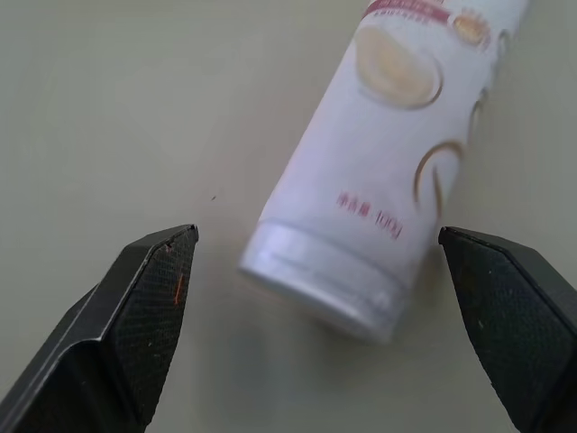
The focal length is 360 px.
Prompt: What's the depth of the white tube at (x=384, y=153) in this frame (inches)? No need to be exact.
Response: I'd estimate 4 inches.

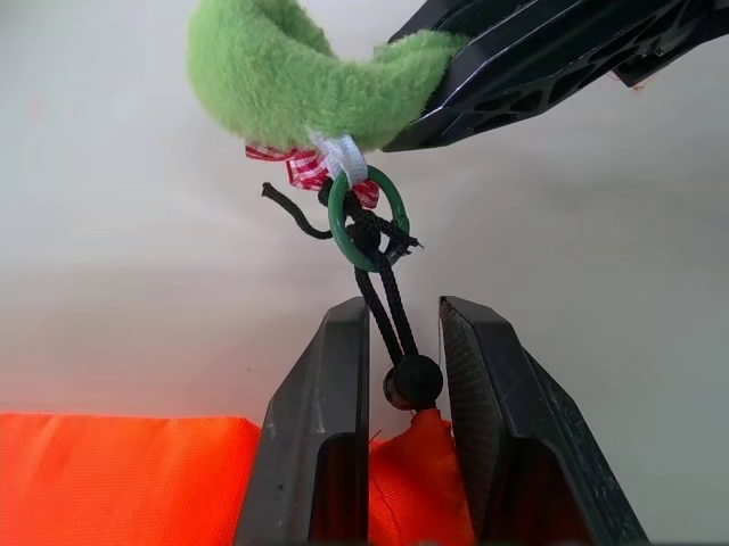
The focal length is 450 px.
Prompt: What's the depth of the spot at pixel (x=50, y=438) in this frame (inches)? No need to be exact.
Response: I'd estimate 4 inches.

